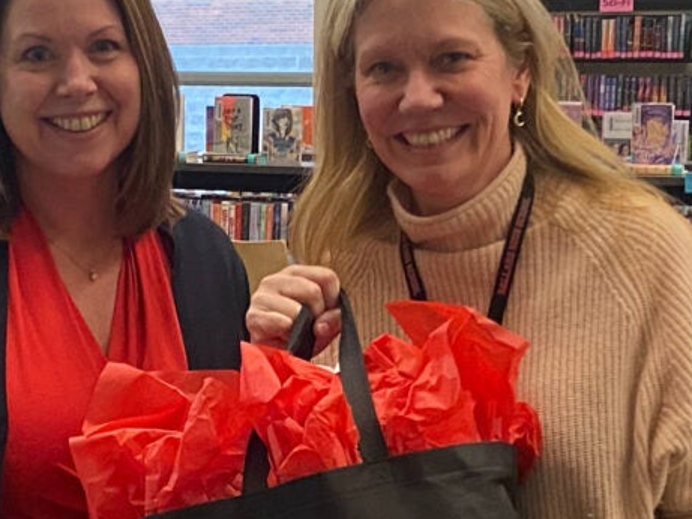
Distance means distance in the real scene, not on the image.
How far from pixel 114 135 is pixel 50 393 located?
27 cm

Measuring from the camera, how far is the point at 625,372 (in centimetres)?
128

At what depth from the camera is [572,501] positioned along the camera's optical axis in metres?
1.27

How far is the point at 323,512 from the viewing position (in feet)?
3.63

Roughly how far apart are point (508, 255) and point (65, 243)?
0.46 metres

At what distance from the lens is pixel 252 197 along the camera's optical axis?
607 centimetres

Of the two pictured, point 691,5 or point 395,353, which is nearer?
point 395,353

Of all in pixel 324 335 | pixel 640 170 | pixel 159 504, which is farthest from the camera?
pixel 640 170

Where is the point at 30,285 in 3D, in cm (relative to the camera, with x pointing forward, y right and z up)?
(147, -30, -2)

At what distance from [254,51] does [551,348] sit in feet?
29.9

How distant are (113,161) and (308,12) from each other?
8.74m

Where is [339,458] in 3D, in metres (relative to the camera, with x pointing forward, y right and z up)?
(1.13, 0.00, -0.15)

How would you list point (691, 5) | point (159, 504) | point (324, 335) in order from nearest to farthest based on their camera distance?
point (159, 504), point (324, 335), point (691, 5)

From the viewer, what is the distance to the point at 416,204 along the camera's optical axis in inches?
55.4

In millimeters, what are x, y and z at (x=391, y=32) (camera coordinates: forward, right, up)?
(1322, 38, 192)

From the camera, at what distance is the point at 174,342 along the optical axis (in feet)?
4.93

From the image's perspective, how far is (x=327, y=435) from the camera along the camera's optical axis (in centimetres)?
113

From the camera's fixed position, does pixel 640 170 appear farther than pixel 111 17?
Yes

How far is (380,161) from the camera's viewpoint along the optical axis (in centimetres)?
143

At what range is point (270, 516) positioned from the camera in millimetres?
1108

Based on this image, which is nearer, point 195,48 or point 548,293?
point 548,293

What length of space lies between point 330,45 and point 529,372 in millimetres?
343

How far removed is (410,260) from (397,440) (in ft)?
0.91
